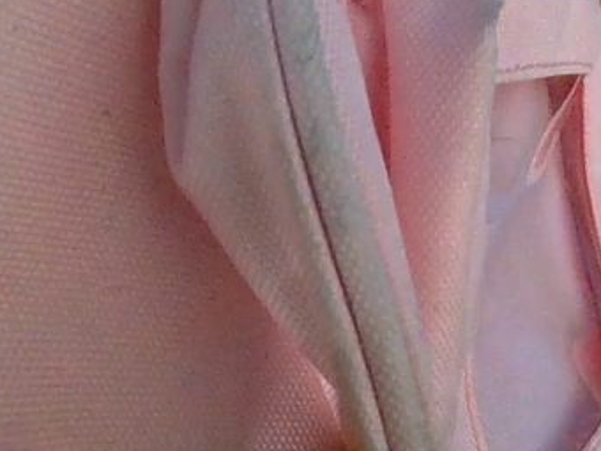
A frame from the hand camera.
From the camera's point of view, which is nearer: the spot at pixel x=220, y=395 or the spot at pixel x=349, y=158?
spot at pixel x=349, y=158
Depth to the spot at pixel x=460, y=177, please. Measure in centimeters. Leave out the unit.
9.1
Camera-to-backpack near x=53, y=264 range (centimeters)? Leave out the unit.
9.2
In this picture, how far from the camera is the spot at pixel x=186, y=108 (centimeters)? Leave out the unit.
9.1
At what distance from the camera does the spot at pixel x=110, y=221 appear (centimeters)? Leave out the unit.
9.6
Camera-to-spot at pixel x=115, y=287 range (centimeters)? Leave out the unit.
9.5
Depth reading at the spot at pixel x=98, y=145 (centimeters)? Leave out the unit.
9.5
